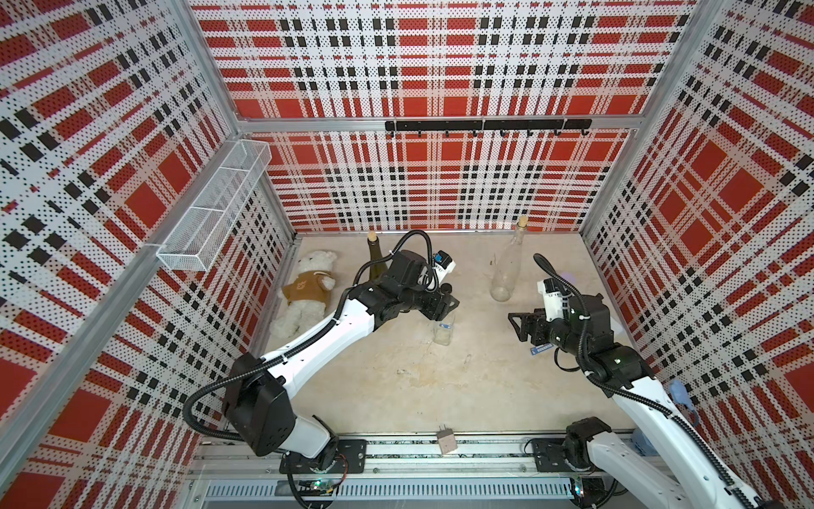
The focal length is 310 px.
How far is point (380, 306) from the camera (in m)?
0.551
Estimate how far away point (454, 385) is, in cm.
86.3
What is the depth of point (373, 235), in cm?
75.8
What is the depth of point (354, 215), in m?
1.226
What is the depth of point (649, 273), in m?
0.928
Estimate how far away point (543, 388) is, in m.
0.862
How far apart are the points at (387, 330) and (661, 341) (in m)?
0.792
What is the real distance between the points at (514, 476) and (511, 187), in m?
0.886
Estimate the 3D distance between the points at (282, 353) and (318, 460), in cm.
34.5
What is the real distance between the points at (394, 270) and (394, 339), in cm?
41.1
